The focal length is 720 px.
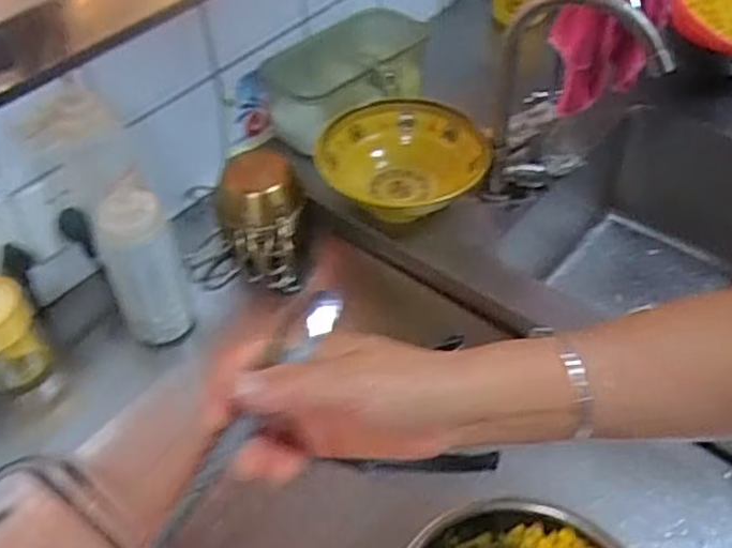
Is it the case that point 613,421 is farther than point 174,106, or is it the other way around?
point 174,106

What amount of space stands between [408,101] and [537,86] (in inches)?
5.90

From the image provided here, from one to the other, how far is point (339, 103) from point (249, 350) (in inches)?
21.93

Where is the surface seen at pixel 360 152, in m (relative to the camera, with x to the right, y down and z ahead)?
(-0.007, -0.143, 0.854)

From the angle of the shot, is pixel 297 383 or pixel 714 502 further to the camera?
pixel 714 502

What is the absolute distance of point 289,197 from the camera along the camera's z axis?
0.796 metres

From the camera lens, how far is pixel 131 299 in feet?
2.354

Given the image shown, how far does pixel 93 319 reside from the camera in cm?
80.5

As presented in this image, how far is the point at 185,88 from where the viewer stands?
80.6cm

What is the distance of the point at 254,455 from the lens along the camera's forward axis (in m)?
0.334

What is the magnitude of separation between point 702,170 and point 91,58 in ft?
2.531

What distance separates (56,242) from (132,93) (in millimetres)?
176

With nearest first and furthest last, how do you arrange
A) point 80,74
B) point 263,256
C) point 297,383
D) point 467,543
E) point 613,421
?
point 297,383
point 613,421
point 467,543
point 80,74
point 263,256

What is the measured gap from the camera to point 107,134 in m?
0.702

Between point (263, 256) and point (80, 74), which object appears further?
point (263, 256)

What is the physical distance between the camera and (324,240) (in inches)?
32.30

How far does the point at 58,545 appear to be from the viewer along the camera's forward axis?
22.20 inches

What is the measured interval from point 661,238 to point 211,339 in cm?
65.4

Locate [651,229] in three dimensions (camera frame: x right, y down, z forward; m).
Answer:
(0.407, -0.064, 1.047)

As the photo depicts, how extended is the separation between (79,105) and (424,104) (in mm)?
389

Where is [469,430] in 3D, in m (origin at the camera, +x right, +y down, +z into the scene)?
(0.052, 0.079, 0.365)

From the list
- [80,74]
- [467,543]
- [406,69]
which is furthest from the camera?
[406,69]

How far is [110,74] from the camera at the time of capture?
729mm
